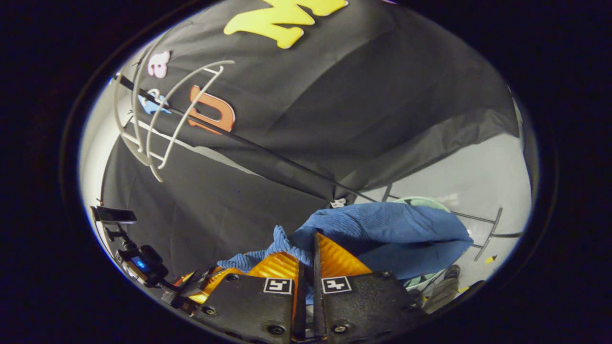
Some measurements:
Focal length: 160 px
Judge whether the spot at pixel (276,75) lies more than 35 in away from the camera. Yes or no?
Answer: No.
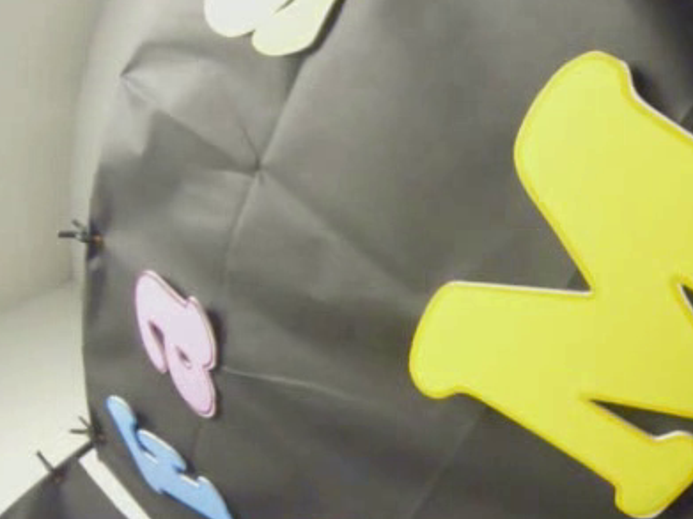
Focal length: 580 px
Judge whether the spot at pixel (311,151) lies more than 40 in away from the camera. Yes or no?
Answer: No.
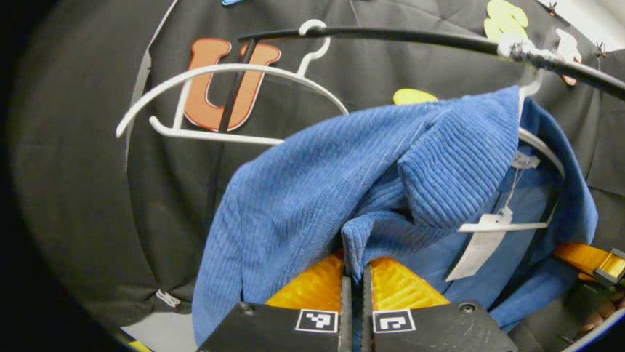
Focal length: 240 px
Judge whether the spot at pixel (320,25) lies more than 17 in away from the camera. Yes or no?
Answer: No.
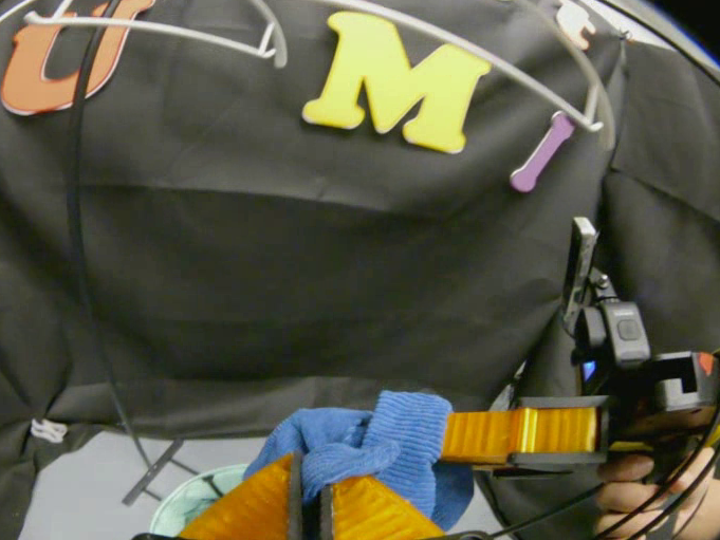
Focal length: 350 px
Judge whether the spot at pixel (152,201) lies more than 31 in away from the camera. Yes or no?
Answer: No.
